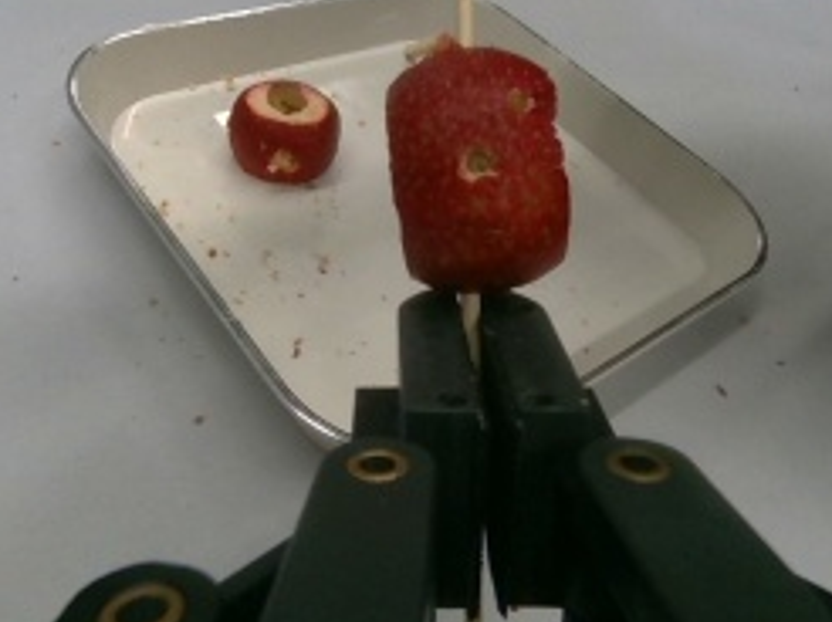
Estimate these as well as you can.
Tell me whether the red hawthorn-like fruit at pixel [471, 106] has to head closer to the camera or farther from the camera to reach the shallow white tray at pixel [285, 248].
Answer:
farther
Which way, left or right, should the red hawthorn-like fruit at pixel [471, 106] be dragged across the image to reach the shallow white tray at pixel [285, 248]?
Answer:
left
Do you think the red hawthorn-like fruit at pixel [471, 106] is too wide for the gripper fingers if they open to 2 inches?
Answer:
No
